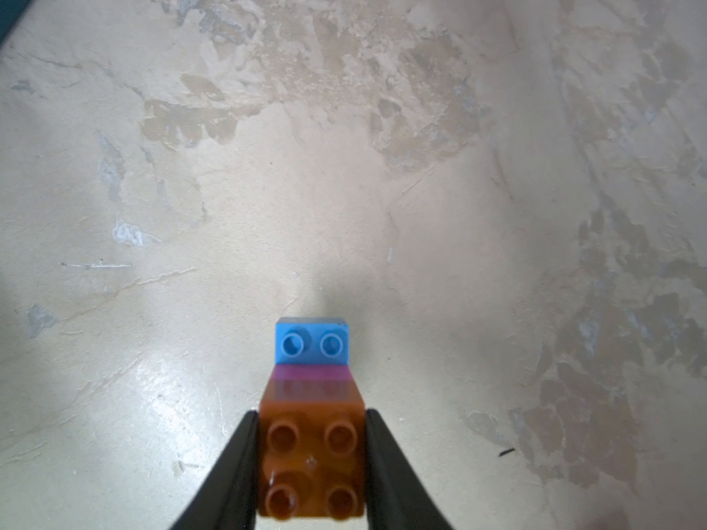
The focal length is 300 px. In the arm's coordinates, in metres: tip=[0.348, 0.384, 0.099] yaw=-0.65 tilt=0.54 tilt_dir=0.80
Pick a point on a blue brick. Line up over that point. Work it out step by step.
Blue brick: pixel (312, 341)
Where the gripper would land: (314, 432)
Gap right in the image ≈ 0.001 m
Gap up in the image ≈ 0.022 m
Image right, in the arm's axes = (cos(yaw), sin(yaw)) = (cos(-0.65), sin(-0.65)) = (0.796, -0.605)
Image up, in the arm's axes = (-sin(yaw), cos(yaw)) = (0.605, 0.796)
Move = gap right × image right + gap up × image up = 0.001 × (0.796, -0.605) + 0.022 × (0.605, 0.796) = (0.014, 0.017) m
Goal = tip + move = (0.348, 0.384) + (0.014, 0.017) = (0.362, 0.401) m
Length of the move = √(0.014² + 0.017²) = 0.022 m
Lined up before moving (within 0.02 m)? 0.022 ≥ 0.02, so no
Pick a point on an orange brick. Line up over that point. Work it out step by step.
Orange brick: pixel (312, 403)
Where the gripper would land: (314, 432)
Gap right in the image ≈ -0.002 m
Gap up in the image ≈ 0.012 m
Image right, in the arm's axes = (cos(yaw), sin(yaw)) = (cos(-0.65), sin(-0.65)) = (0.796, -0.605)
Image up, in the arm's axes = (-sin(yaw), cos(yaw)) = (0.605, 0.796)
Move = gap right × image right + gap up × image up = -0.002 × (0.796, -0.605) + 0.012 × (0.605, 0.796) = (0.006, 0.011) m
Goal = tip + move = (0.348, 0.384) + (0.006, 0.011) = (0.354, 0.395) m
Length of the move = √(0.006² + 0.011²) = 0.013 m
Lined up before moving (within 0.02 m)? 0.013 < 0.02, so yes
